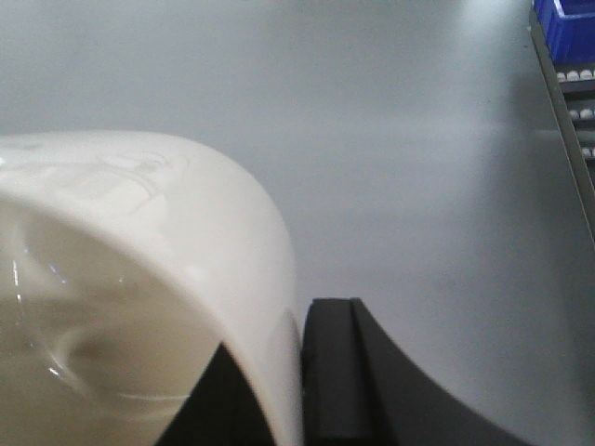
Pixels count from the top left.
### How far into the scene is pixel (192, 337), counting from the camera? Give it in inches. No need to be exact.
6 in

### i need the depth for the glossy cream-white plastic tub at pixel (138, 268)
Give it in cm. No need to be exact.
15 cm

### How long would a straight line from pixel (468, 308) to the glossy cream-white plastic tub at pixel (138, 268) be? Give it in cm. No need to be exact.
99 cm

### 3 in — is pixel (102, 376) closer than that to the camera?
no

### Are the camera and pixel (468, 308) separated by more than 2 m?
no

